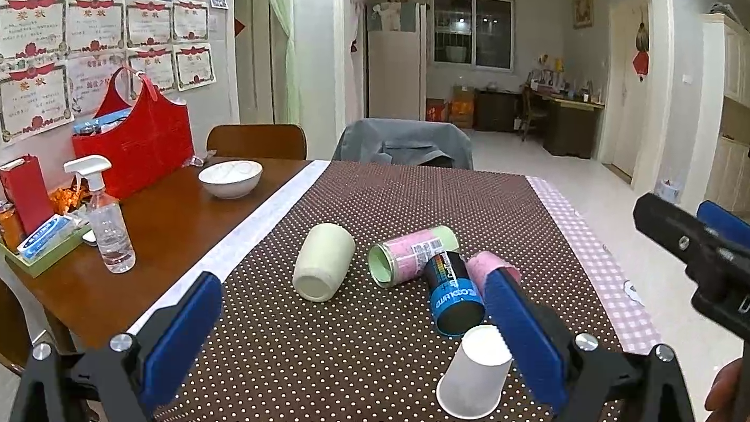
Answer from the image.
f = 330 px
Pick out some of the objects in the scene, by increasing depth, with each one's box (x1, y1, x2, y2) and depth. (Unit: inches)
1. white paper cup: [436, 325, 512, 420], 9.5 in
2. black and blue can: [423, 252, 486, 337], 13.8 in
3. pink cup: [466, 251, 521, 299], 16.8 in
4. white paper cup: [293, 224, 355, 302], 17.0 in
5. clear spray bottle: [64, 155, 136, 273], 17.5 in
6. white bowl: [199, 161, 263, 199], 32.4 in
7. red bag: [72, 67, 194, 199], 34.4 in
8. wooden chair: [207, 124, 307, 160], 47.4 in
9. wooden chair: [521, 85, 549, 142], 156.0 in
10. red box: [425, 98, 447, 122], 192.5 in

